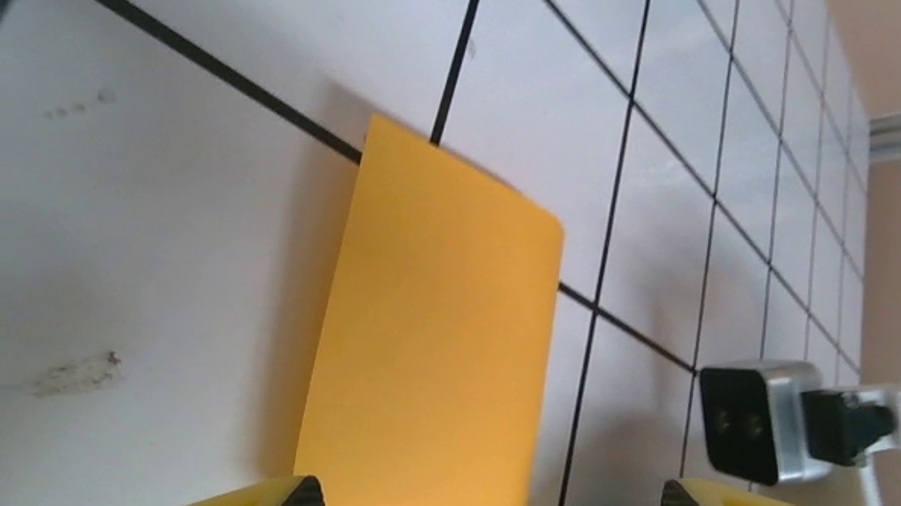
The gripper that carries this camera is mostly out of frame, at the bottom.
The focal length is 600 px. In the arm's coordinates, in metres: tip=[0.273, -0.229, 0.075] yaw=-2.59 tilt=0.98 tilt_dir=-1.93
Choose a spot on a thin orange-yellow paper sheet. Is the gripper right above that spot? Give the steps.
Thin orange-yellow paper sheet: pixel (423, 411)
Spot straight below the gripper: (267, 447)
Offset right in the image ≈ 0.043 m
Offset up in the image ≈ 0.004 m
Image right, in the arm's axes = (cos(yaw), sin(yaw)) = (cos(-2.59), sin(-2.59)) = (-0.852, -0.524)
Image up, in the arm's axes = (-sin(yaw), cos(yaw)) = (0.524, -0.852)
Move = offset right · image right + offset up · image up = 0.043 · (-0.852, -0.524) + 0.004 · (0.524, -0.852) = (-0.035, -0.026) m
Goal = tip + move = (0.273, -0.229) + (-0.035, -0.026) = (0.238, -0.255) m
Length of the move = √((-0.035)² + (-0.026)²) = 0.044 m
Lined up (within 0.02 m)? 0.044 ≥ 0.02, so no
